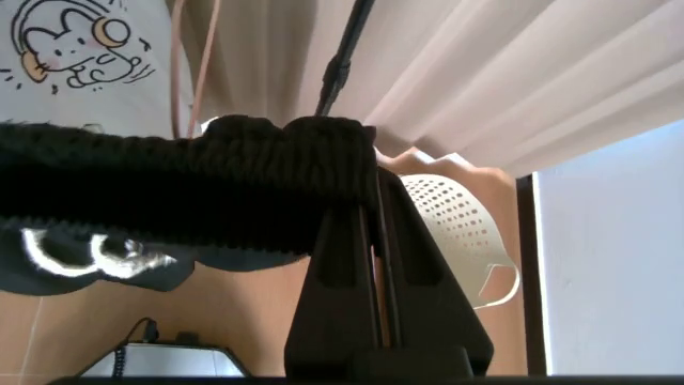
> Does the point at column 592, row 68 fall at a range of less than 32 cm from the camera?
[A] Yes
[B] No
B
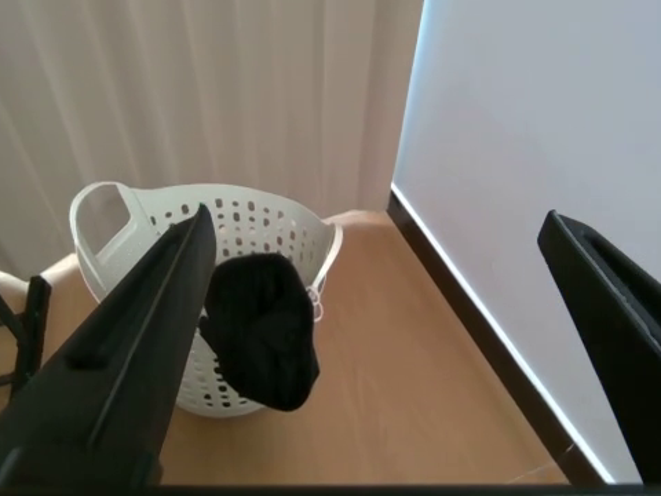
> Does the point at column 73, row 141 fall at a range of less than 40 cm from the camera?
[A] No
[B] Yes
A
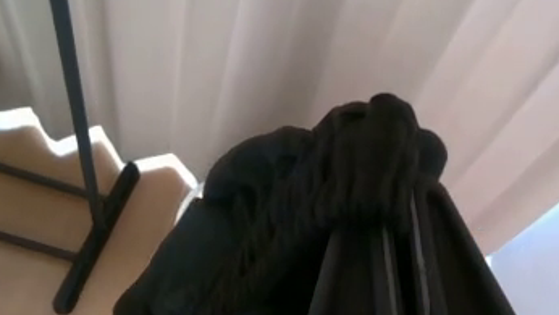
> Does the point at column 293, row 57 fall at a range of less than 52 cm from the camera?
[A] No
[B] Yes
A
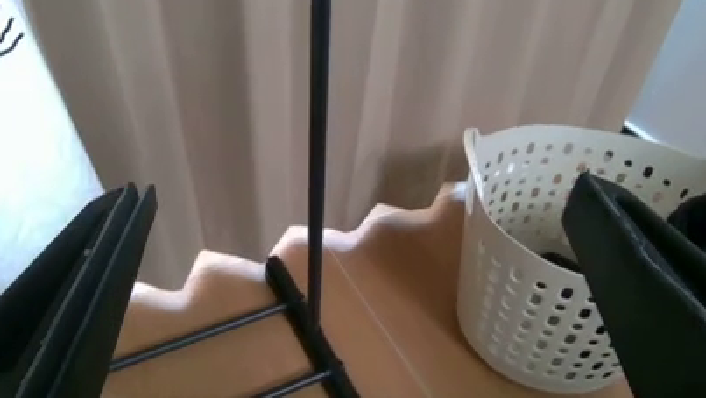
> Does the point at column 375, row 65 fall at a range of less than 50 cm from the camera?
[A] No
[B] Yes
A
